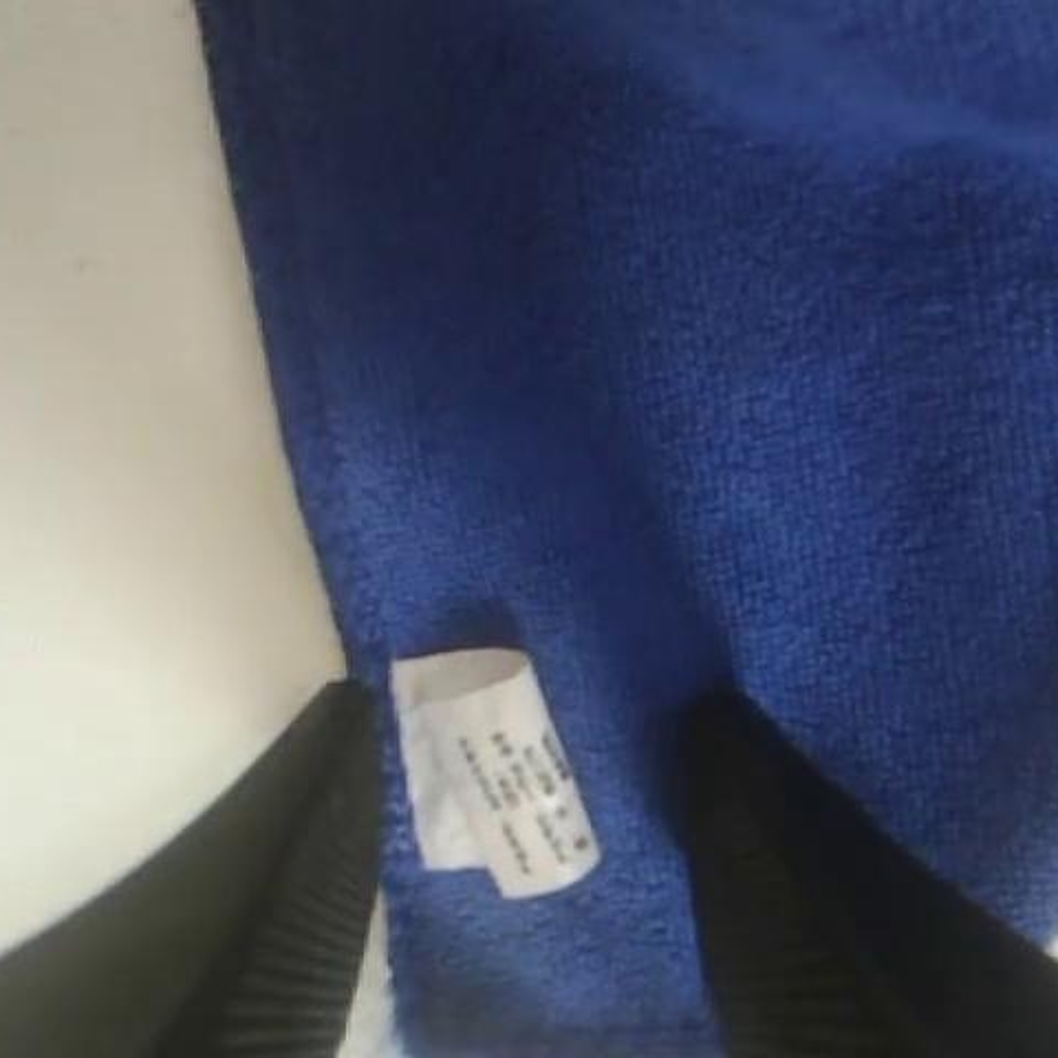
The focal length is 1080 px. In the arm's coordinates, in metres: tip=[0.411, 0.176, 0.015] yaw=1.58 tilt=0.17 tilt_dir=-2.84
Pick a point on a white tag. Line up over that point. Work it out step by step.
White tag: at (497, 803)
Spot straight below the gripper: (530, 771)
Error right in the image ≈ -0.004 m
Error up in the image ≈ -0.002 m
Image right, in the arm's axes = (cos(yaw), sin(yaw)) = (cos(1.58), sin(1.58)) = (-0.009, 1.000)
Image up, in the arm's axes = (-sin(yaw), cos(yaw)) = (-1.000, -0.009)
Move = error right · image right + error up · image up = -0.004 · (-0.009, 1.000) + (-0.002) · (-1.000, -0.009) = (0.002, -0.004) m
Goal = tip + move = (0.411, 0.176) + (0.002, -0.004) = (0.413, 0.172) m
Distance to move = √(0.002² + (-0.004)²) = 0.004 m
Lined up before the move (within 0.02 m)? 0.004 < 0.02, so yes
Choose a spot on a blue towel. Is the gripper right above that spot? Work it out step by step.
Blue towel: at (770, 347)
Spot straight below the gripper: (530, 771)
Error right in the image ≈ 0.023 m
Error up in the image ≈ 0.048 m
Image right, in the arm's axes = (cos(yaw), sin(yaw)) = (cos(1.58), sin(1.58)) = (-0.009, 1.000)
Image up, in the arm's axes = (-sin(yaw), cos(yaw)) = (-1.000, -0.009)
Move = error right · image right + error up · image up = 0.023 · (-0.009, 1.000) + 0.048 · (-1.000, -0.009) = (-0.048, 0.023) m
Goal = tip + move = (0.411, 0.176) + (-0.048, 0.023) = (0.363, 0.199) m
Distance to move = √((-0.048)² + 0.023²) = 0.053 m
Lined up (within 0.02 m)? 0.053 ≥ 0.02, so no
